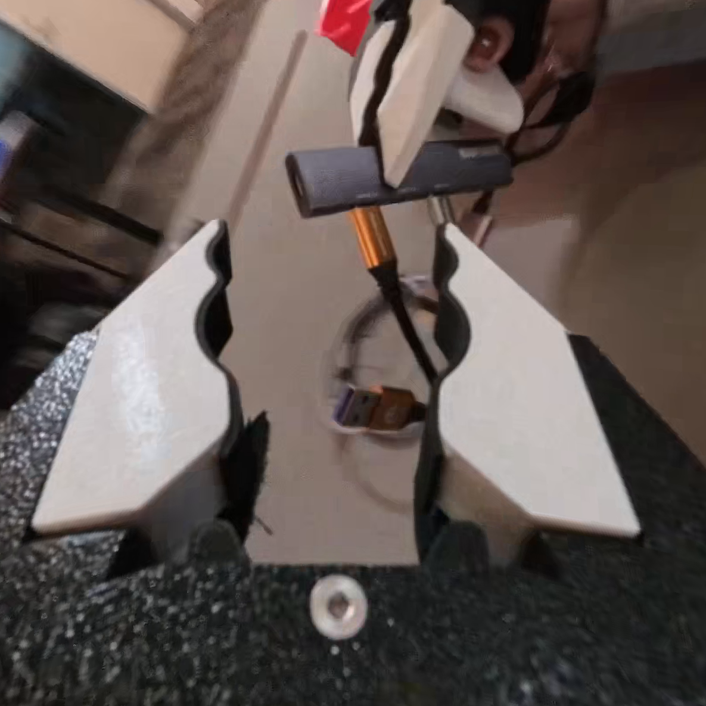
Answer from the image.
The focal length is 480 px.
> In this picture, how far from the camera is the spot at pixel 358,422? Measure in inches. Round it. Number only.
6
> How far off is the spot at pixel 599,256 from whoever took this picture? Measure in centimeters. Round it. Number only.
26
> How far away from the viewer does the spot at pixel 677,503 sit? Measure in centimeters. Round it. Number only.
7
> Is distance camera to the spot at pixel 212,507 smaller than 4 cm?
No.
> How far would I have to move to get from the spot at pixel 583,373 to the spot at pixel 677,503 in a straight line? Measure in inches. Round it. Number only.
1
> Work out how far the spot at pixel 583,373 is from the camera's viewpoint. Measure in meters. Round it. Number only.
0.09
